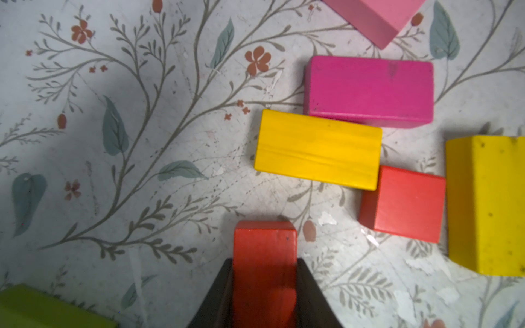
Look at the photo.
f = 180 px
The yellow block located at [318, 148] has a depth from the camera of 87 mm.
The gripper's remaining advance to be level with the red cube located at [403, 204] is 5 mm.
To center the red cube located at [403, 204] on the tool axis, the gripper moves 65 mm to the right and 34 mm up.
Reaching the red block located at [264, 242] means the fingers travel 1 mm to the right, 21 mm up and 3 mm back.
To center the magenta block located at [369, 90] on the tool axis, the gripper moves 52 mm to the right and 77 mm up.
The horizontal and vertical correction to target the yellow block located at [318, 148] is 27 mm to the right and 54 mm up.
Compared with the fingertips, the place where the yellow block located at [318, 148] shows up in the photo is higher.
